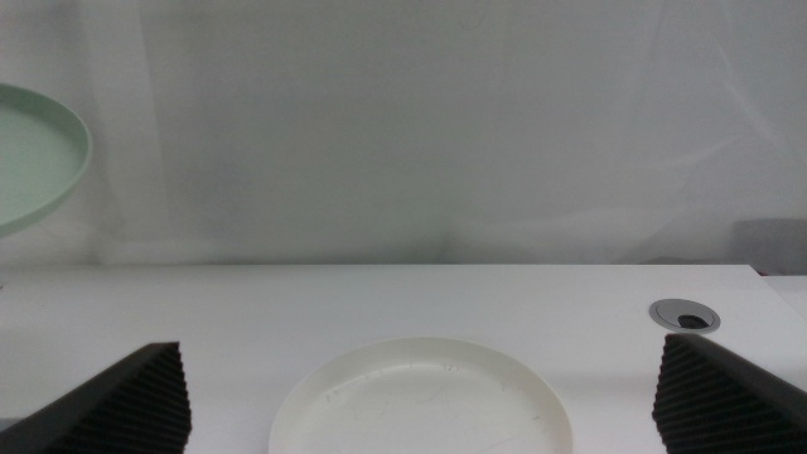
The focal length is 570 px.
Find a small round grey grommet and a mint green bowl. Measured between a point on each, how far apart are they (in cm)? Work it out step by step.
Small round grey grommet: pixel (682, 315), depth ~ 50.2 cm
Mint green bowl: pixel (46, 143), depth ~ 44.2 cm
Offset across the image ~ 54.1 cm
Depth offset = 50.2 - 44.2 = 6.0 cm
Distance = sqrt(offset across the image**2 + depth offset**2) = sqrt(54.1**2 + 6.0**2) = 54.4 cm
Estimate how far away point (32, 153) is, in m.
0.436
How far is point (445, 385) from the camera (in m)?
0.409
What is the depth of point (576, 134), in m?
0.576
